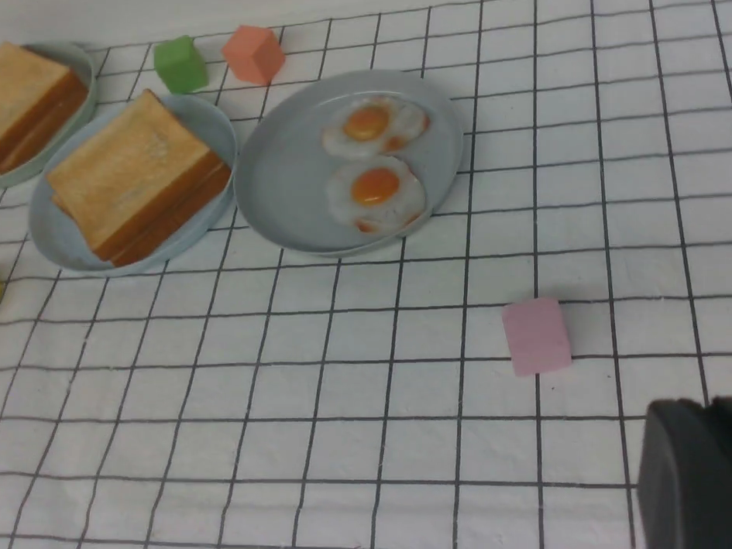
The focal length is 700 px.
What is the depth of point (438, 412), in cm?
43.8
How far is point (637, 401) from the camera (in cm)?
41.3
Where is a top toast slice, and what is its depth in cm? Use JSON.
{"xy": [140, 164], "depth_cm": 55.7}
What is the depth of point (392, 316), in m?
0.48
